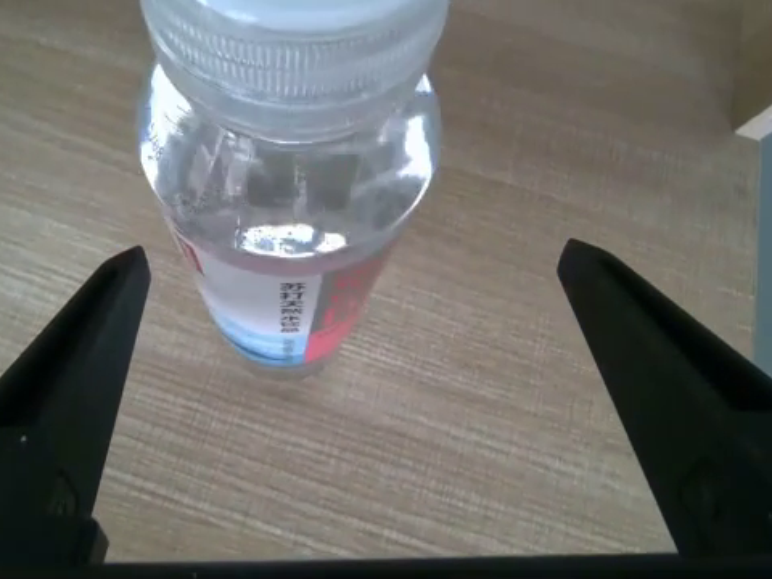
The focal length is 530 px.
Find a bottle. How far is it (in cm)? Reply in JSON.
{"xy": [288, 114], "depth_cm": 6.5}
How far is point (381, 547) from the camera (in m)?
0.218
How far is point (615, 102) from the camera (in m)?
0.296
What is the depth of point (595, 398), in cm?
24.5
